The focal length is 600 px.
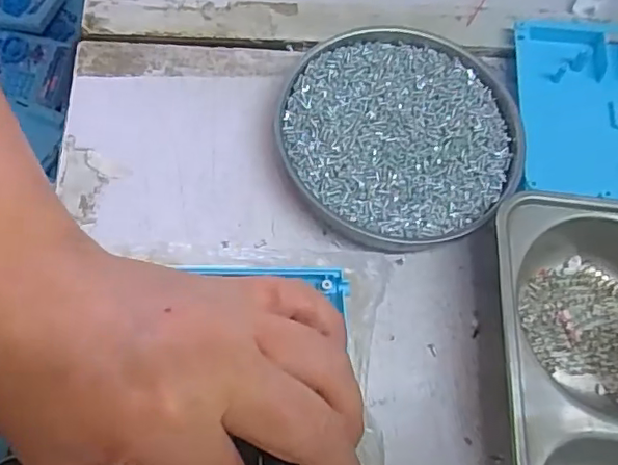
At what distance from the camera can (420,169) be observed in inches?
13.34

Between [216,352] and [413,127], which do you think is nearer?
[216,352]

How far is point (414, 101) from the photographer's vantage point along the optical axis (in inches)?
13.90

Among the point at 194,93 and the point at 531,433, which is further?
the point at 194,93

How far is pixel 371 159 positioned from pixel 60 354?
0.213 m

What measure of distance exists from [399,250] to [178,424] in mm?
186

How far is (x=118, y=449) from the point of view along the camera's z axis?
0.168 metres

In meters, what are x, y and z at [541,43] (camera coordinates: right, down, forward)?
(0.146, -0.119, 0.382)

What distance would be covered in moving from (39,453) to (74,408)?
0.025 meters

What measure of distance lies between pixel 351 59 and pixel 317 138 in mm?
57

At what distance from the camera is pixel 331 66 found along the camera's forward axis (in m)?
0.351

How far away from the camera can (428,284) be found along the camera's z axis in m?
0.327

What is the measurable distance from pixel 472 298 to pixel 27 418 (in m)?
0.227

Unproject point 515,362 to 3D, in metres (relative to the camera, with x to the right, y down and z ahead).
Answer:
(0.094, 0.059, 0.277)

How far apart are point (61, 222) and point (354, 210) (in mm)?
159

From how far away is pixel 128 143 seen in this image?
33.8cm

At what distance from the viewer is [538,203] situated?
1.008 ft

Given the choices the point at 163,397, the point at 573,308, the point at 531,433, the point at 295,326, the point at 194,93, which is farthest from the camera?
the point at 194,93

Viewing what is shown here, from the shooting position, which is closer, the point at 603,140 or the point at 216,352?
the point at 216,352

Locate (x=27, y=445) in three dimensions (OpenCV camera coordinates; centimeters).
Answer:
(-8.7, 6.6, 18.2)

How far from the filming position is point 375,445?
0.262 m

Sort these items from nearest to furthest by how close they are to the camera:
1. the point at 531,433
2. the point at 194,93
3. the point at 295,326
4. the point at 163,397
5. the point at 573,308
the point at 163,397
the point at 295,326
the point at 531,433
the point at 573,308
the point at 194,93

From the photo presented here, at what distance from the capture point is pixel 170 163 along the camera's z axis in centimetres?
33.5
